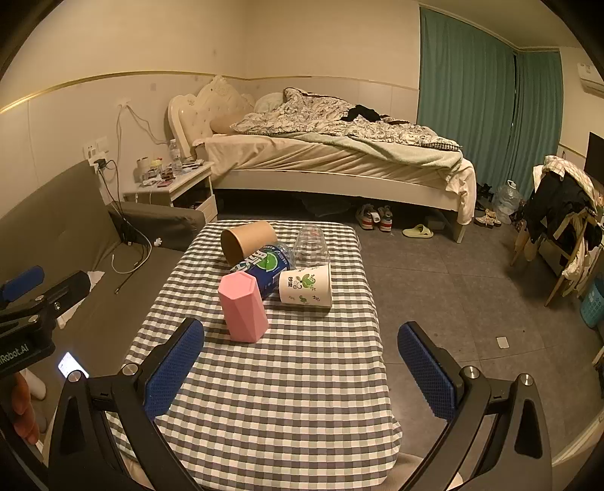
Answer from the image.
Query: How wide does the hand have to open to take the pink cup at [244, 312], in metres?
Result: 0.055 m
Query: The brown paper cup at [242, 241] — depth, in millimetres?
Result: 403 mm
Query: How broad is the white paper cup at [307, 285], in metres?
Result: 0.056 m
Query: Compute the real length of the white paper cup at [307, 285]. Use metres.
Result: 0.080 m
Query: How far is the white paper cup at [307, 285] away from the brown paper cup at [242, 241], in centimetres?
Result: 14.5 cm
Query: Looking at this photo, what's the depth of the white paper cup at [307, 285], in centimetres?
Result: 34.7 cm
